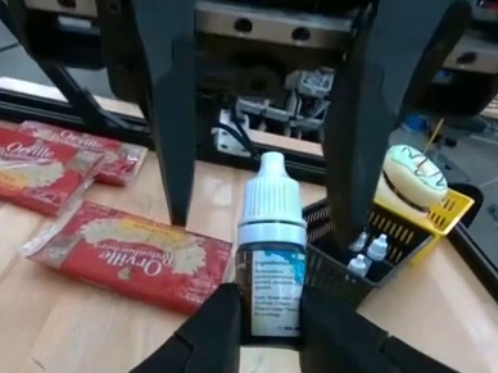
The breadth of the printed label at pixel (279,265) is about 1.1 centimetres.
A ruler laid along the printed label at pixel (279,265) would read about 1.9 centimetres.
The scene depth at the printed label at pixel (279,265) is 9.5 centimetres.
Relative to the camera, the red food packet at pixel (141,258) sits at a depth of 36.1 centimetres.
